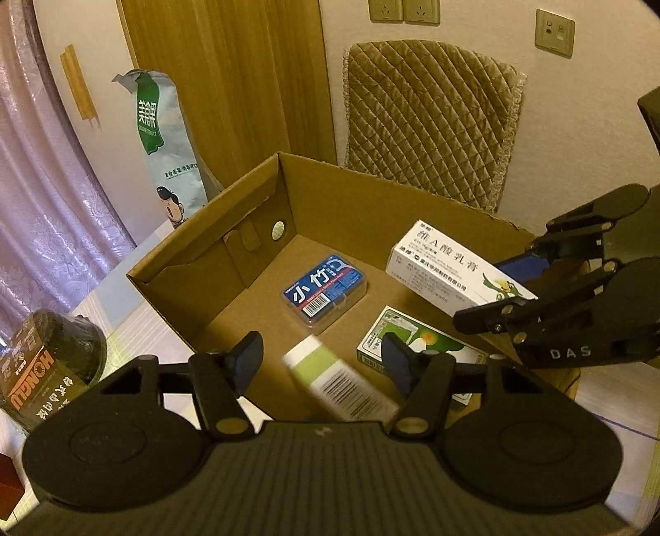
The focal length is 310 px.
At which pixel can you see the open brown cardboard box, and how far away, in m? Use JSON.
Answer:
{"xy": [256, 198], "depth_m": 0.318}

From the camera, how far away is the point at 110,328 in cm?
34.4

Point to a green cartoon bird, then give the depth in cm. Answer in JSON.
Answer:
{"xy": [507, 286], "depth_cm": 17.6}

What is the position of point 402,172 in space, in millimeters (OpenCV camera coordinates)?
(194, -225, 717)

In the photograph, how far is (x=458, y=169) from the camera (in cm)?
61.5

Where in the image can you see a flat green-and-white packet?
[417, 342]

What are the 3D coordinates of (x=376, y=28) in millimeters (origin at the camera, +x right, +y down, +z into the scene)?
(125, -549, 555)

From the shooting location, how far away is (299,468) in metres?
0.048

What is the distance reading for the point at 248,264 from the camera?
1.152ft

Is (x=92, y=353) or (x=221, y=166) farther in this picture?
(x=221, y=166)

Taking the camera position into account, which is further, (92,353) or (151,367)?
(92,353)

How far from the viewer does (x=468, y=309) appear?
0.172 m

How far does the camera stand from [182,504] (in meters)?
0.035

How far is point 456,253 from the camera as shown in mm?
193

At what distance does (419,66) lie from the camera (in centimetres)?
53.1

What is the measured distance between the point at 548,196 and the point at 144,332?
855 millimetres

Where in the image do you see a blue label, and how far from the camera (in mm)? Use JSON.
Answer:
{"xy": [325, 291], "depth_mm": 311}

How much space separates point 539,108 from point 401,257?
0.595m

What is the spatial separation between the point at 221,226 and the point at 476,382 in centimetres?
26.7

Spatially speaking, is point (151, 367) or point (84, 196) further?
point (84, 196)

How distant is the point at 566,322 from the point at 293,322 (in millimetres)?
269

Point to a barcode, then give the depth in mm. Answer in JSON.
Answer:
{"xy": [342, 384], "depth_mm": 158}
